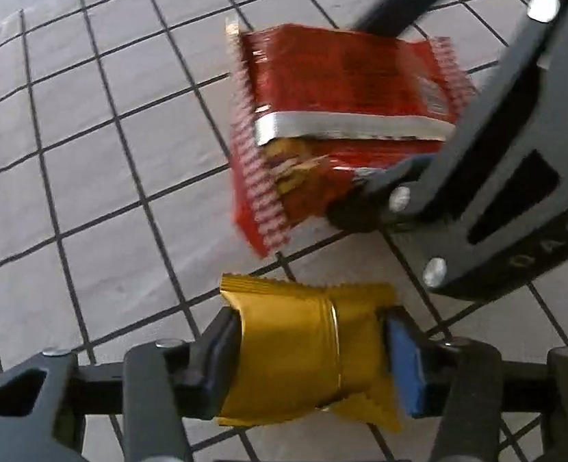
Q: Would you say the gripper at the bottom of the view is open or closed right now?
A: The gripper is open, with its fingers apart on either side of a packet.
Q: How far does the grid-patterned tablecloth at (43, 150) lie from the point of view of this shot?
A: Estimated at 21.3 cm.
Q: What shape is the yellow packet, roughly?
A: It is roughly rectangular, with crimped, uneven ends.
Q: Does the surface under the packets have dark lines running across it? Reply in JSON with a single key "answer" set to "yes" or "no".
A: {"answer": "yes"}
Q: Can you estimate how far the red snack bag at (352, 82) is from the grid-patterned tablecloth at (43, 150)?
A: They're about 14.1 cm apart.
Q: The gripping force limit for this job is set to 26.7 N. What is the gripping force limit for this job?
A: 26.7 N
